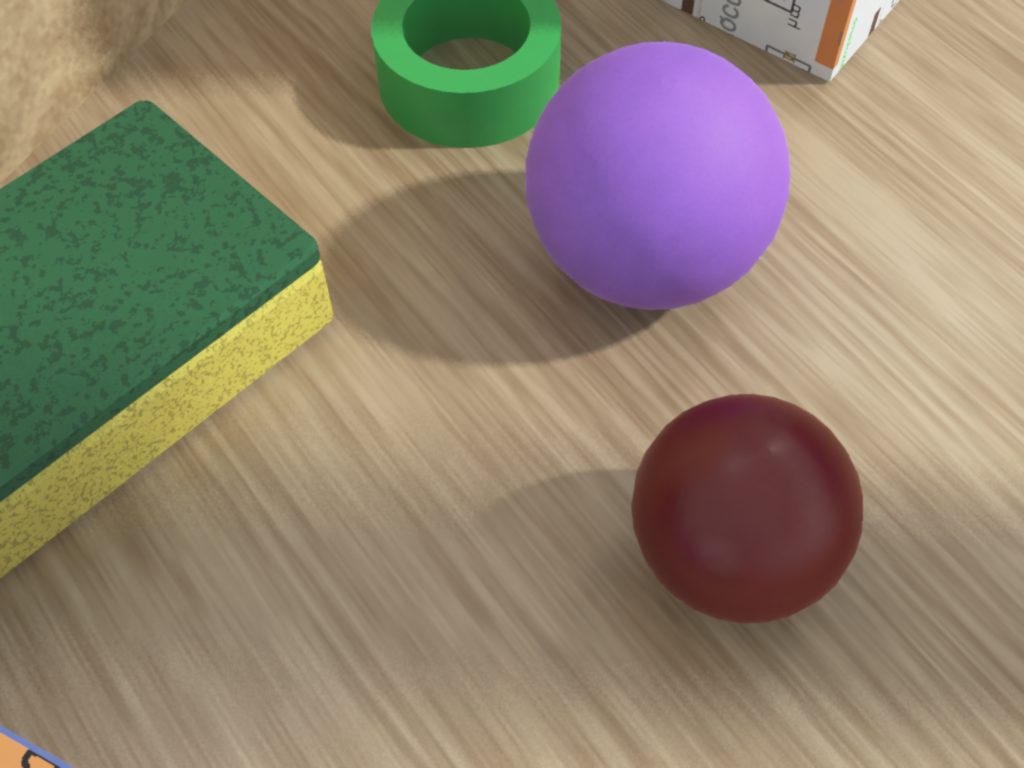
**Question:** Tell me the distance between the camera and the ball seen at [657, 175]. Tell me briefly.
**Answer:** The ball seen at [657, 175] sits about 236 mm away.

**Question:** How wide is the ball seen at [657, 175], for grasping purposes? Tell me briefly.
**Answer:** Somewhere near 54 mm.

**Question:** So how far is the roll of tape seen at [466, 94] from the ball seen at [657, 175]? Tell me briefly.
**Answer:** About 74 mm apart.

